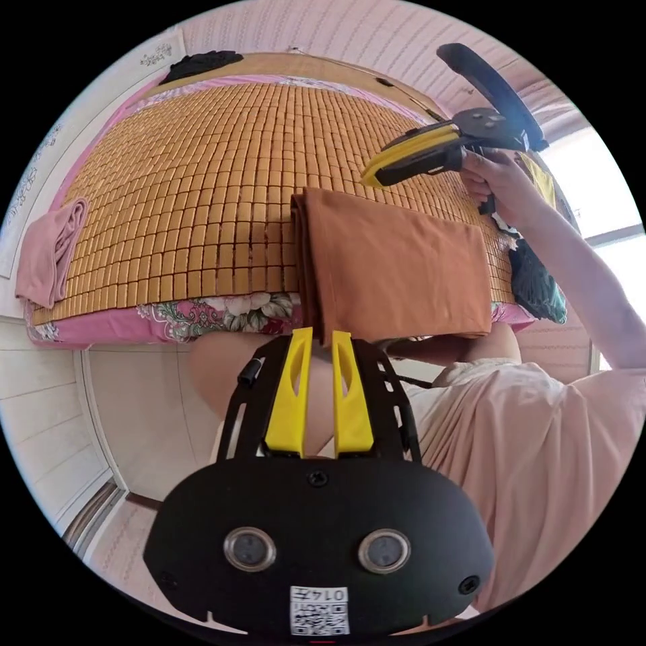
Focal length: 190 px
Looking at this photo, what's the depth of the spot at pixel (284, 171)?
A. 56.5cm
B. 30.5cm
B.
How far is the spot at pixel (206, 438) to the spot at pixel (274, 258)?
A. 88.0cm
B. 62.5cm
A.
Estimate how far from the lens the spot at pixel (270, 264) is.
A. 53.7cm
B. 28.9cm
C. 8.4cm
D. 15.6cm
B.
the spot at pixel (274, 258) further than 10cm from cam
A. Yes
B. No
A.
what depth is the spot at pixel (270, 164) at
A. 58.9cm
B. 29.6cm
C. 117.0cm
B.
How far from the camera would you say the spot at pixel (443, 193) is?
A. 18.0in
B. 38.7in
A.
